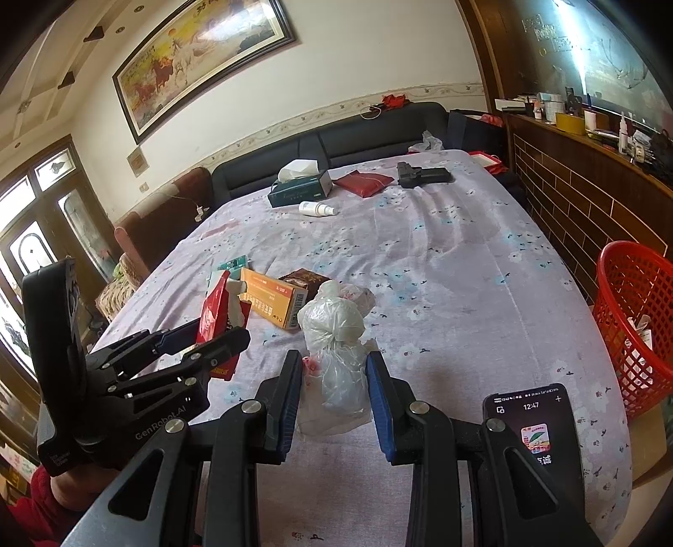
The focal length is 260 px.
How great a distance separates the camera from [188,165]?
6.390ft

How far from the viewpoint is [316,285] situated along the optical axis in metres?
0.30

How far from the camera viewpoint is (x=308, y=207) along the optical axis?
1.674ft

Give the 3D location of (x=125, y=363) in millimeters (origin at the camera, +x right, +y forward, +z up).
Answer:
(-154, 140, -54)

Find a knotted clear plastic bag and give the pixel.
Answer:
(337, 333)

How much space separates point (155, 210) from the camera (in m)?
1.45

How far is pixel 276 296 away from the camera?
278 millimetres

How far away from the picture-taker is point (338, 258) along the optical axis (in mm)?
368

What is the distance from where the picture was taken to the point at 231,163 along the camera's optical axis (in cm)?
173.9

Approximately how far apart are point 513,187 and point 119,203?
394.0cm

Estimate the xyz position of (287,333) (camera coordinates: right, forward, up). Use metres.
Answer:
(-0.050, 0.284, -0.048)

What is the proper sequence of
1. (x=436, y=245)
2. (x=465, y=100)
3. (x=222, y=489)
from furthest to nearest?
1. (x=465, y=100)
2. (x=436, y=245)
3. (x=222, y=489)

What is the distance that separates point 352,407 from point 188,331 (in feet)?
0.49

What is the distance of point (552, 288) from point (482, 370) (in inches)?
5.17

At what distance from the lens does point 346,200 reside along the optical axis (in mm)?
532

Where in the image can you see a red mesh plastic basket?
(635, 320)

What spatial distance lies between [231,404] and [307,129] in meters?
1.89

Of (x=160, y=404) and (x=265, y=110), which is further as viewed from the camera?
(x=265, y=110)

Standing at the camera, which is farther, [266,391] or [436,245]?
[436,245]
